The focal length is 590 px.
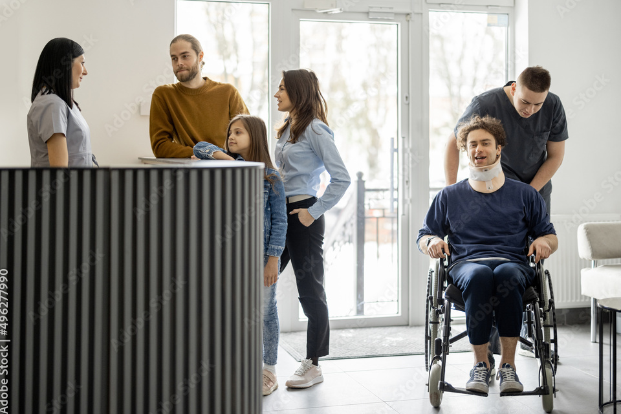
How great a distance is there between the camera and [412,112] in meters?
3.78

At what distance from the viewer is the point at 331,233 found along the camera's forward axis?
12.4 ft

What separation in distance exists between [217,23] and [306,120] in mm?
1280

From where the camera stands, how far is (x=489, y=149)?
2473 mm

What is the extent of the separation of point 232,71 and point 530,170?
1.80 metres

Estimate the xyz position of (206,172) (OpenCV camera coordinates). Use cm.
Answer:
(-17, -6, 96)

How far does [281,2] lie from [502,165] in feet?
5.46

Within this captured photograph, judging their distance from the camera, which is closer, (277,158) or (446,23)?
(277,158)

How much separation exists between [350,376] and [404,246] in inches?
48.2

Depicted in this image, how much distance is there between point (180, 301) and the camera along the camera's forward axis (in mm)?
950

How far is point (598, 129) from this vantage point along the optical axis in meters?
3.89

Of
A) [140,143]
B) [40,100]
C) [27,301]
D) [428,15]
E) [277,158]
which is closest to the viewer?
[27,301]

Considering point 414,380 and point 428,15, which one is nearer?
point 414,380

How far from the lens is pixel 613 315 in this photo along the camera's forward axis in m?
2.19

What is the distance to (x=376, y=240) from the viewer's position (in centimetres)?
382

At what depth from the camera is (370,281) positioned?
3.82 m

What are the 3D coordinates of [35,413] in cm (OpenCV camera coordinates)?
(-43, 33, 93)

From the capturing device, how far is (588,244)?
10.7ft

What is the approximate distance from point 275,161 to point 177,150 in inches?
17.6

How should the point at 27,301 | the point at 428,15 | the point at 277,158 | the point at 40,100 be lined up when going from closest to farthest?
the point at 27,301 < the point at 40,100 < the point at 277,158 < the point at 428,15

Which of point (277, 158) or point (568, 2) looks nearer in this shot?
point (277, 158)

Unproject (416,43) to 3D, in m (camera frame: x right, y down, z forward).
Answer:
(0.67, -1.04, 3.77)

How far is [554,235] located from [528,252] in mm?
157
